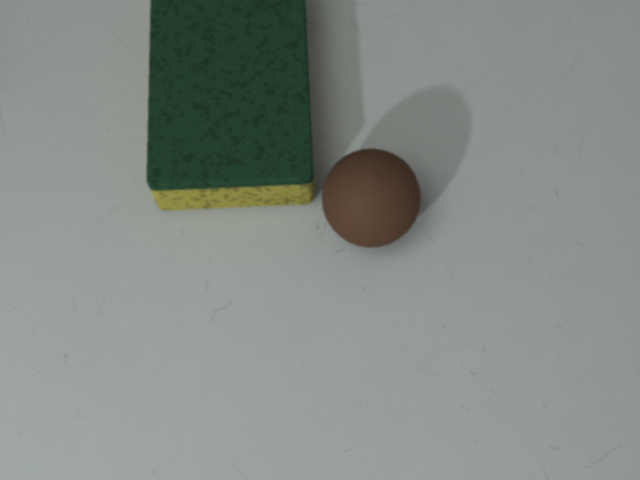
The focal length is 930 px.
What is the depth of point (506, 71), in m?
0.42
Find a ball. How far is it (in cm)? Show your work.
Location: (371, 198)
Edges: (322, 198), (420, 198)
Size in the image = 420 - 322 = 98 px
Physical size: about 3.8 cm
Distance = focal length * physical size / size in the image = 930 * 3.8 / 98 = 36.1 cm
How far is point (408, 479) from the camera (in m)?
0.35
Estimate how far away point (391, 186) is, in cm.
35.4
